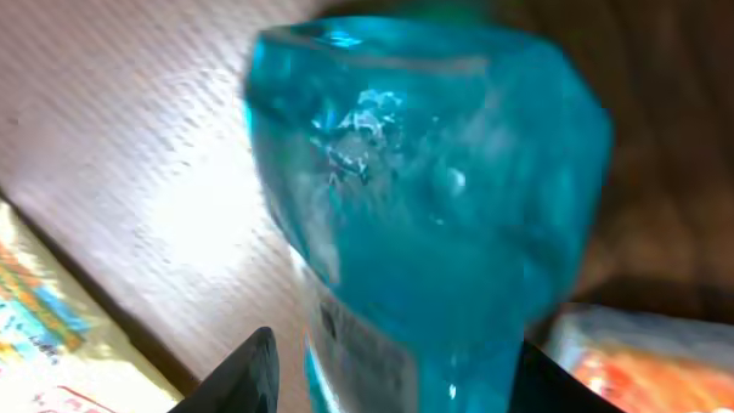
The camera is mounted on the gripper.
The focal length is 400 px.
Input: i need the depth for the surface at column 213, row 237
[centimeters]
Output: The distance from the camera to the surface at column 213, row 237 is 13.4 centimeters.
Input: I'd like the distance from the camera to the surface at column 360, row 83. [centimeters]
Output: The camera sees the surface at column 360, row 83 at a depth of 9.3 centimeters.
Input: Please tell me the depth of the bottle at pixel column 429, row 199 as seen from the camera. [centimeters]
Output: The bottle at pixel column 429, row 199 lies at roughly 9.4 centimeters from the camera.
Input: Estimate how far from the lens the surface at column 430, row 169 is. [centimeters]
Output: The z-distance from the camera to the surface at column 430, row 169 is 9.3 centimeters.
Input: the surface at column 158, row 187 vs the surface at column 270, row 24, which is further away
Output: Checking the surface at column 158, row 187 against the surface at column 270, row 24, the farther from the camera turns out to be the surface at column 158, row 187.
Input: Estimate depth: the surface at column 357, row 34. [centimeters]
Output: From where the picture was taken, the surface at column 357, row 34 is about 9.5 centimeters away.
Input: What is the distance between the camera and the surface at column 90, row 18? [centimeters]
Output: Seen from the camera, the surface at column 90, row 18 lies at a depth of 10.5 centimeters.
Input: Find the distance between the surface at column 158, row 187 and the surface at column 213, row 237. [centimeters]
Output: Straight-line distance, the surface at column 158, row 187 to the surface at column 213, row 237: 2.4 centimeters.
